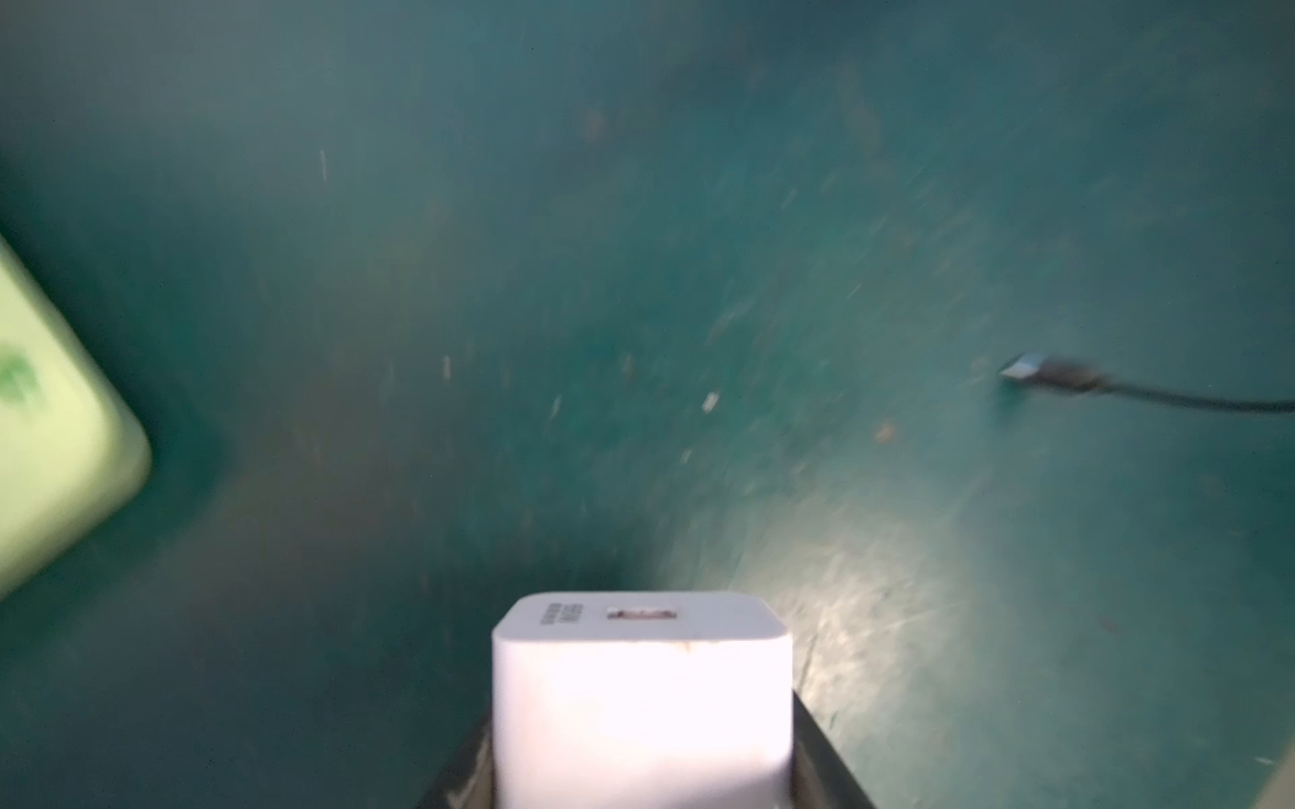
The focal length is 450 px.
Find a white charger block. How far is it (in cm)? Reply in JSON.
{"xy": [641, 714], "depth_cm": 6.8}
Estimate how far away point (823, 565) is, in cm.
13.2
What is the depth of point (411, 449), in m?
0.132
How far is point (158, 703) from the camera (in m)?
0.117
